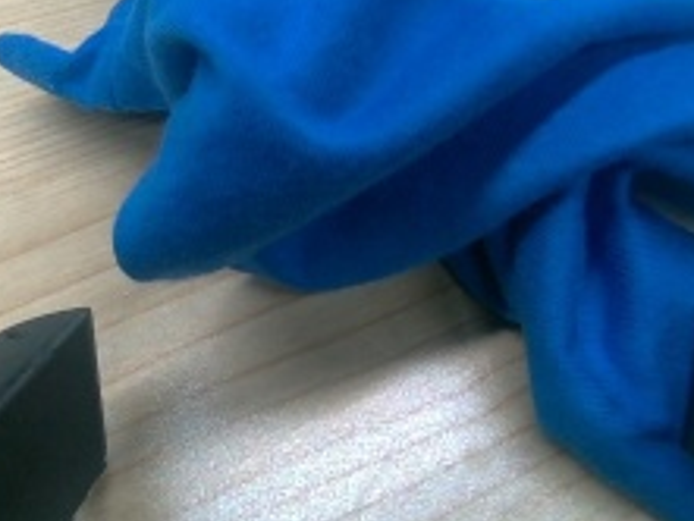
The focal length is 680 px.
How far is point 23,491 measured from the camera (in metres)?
0.068

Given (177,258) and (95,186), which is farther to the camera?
(95,186)

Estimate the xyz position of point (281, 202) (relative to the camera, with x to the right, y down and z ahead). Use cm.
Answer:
(-0.7, -0.6, 6.9)

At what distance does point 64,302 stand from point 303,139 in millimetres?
62

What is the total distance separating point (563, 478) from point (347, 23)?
0.070 m

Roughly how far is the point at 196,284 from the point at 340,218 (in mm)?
39

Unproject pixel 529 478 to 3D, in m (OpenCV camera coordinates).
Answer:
(0.027, 0.032, 0.099)

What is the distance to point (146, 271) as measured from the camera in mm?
74

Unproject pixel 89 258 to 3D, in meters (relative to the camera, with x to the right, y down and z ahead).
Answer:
(-0.045, 0.000, 0.117)

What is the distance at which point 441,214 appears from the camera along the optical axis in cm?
8.7

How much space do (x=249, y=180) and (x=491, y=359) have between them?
56mm

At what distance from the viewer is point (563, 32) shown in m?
0.078

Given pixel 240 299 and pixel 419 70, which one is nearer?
pixel 419 70

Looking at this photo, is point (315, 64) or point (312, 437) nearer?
point (315, 64)

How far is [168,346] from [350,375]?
30 millimetres

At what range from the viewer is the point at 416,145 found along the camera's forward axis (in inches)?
2.81

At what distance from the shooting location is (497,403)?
0.345 feet

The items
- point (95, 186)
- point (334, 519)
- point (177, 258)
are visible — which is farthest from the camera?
point (95, 186)

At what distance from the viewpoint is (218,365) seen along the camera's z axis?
0.108m

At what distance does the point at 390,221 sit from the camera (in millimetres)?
88

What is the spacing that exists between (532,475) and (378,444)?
23mm

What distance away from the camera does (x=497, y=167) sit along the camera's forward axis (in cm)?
8.5

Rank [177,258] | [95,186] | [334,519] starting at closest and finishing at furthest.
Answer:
[177,258], [334,519], [95,186]
